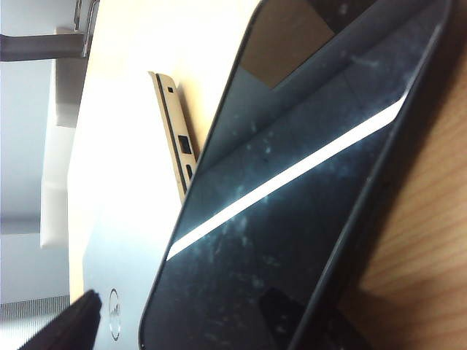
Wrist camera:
Give the two-axis move, ignoring depth, that centers the gripper on the black phone at (311, 116). I need it in centimeters. No need to be exact. Write numbers in words. Answer: right: three centimetres, up: five centimetres
